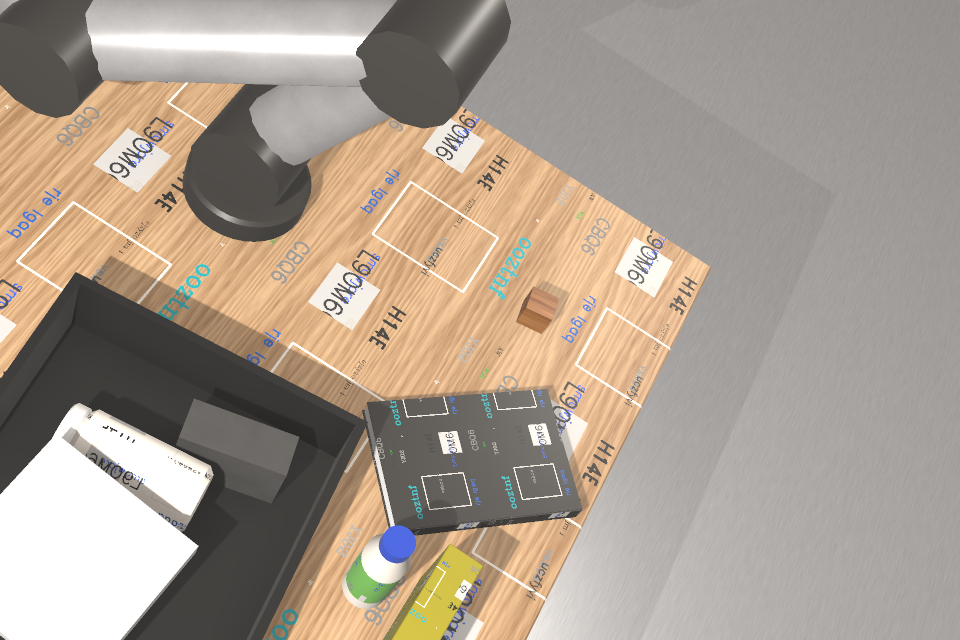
> How far from the camera would you say the jar at (x=139, y=463) is? Tell me briefly.
It's roughly 1.22m from the lens.
> What's the z-distance of the block at (x=537, y=310) from the camera? Tell me briefly.
Estimated at 1.50m.
> Find the distance between the spot at (x=76, y=526) and the camera. Tell me briefly.
Around 1.16m.
> Distance from camera: which is greater, the book at (x=470, y=461) or the spot at (x=281, y=585)? Tell me briefly.
The book at (x=470, y=461) is deeper.
> Need to know if the spot at (x=487, y=607) is further from the camera than the spot at (x=140, y=613). Answer yes or no.
Yes.
> Tell me how far into the scene the spot at (x=653, y=9) sits, measured from the camera. Tell me briefly.
That's 3.02m.
> Checking: how far is the spot at (x=541, y=504) from my camera right now? Tell me briefly.
About 1.39m.
